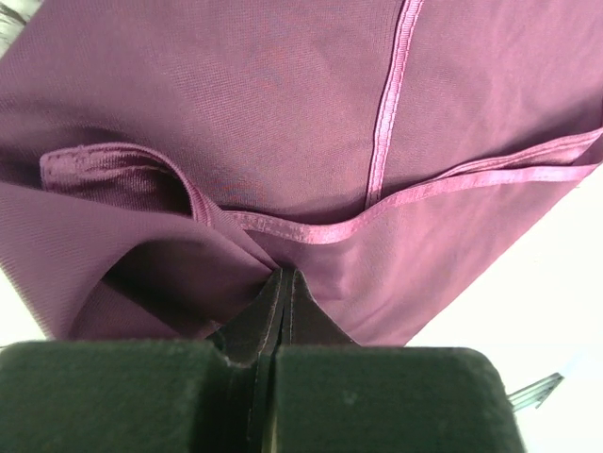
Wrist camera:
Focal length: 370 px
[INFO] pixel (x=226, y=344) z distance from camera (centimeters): 8
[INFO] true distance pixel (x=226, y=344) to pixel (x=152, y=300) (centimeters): 6
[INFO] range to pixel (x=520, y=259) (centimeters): 30
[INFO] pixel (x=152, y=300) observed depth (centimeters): 12
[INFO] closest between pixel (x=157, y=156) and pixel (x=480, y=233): pixel (x=157, y=156)
